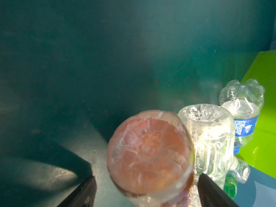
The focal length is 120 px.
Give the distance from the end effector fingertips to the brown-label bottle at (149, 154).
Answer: 1.4 inches
